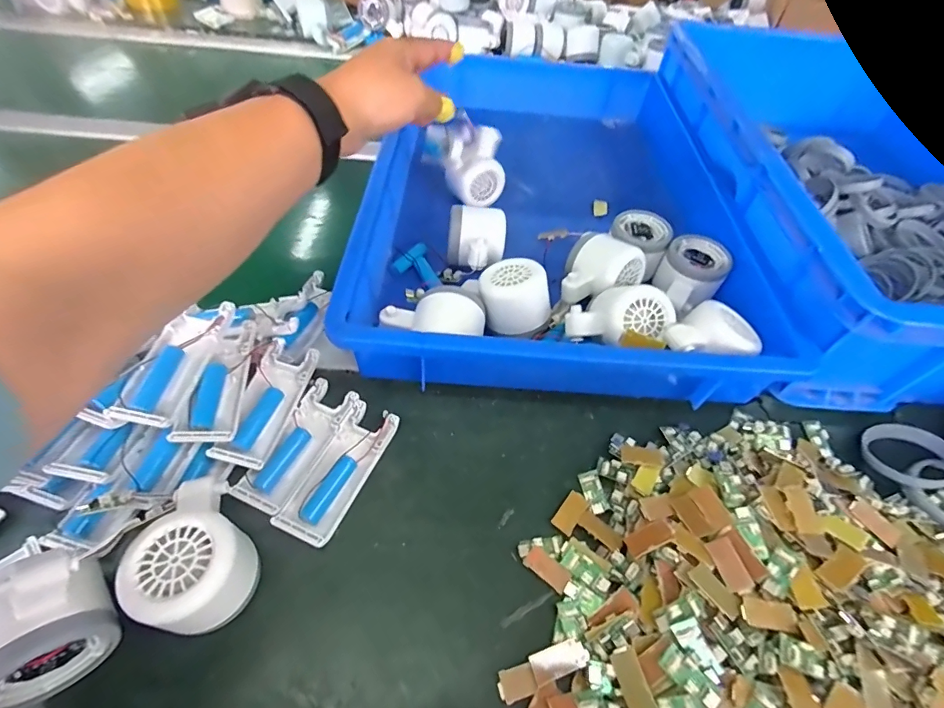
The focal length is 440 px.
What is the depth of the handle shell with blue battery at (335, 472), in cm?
32.2
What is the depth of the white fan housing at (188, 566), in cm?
26.2
